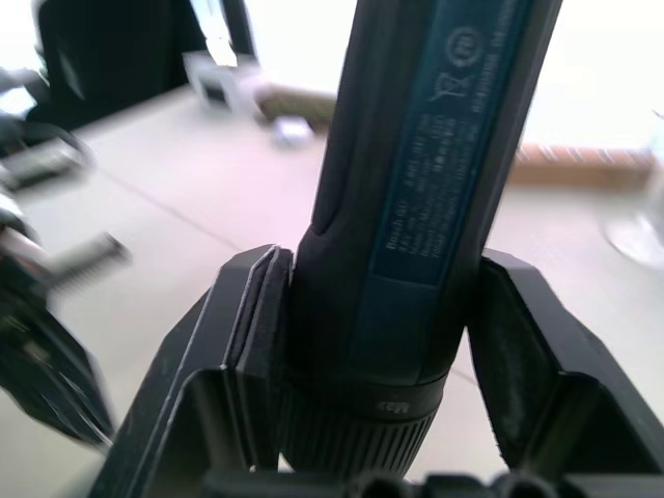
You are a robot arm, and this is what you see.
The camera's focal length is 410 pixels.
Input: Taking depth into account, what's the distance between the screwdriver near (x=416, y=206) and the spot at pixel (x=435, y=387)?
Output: I'd say 3.8 centimeters.
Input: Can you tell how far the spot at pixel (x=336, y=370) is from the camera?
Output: Estimated at 7.8 centimeters.
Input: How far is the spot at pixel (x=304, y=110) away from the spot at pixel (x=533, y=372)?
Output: Around 59.1 centimeters.
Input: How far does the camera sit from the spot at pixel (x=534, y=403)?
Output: That's 6.2 centimeters.
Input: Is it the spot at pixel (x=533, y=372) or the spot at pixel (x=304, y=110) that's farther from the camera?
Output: The spot at pixel (x=304, y=110) is the more distant one.
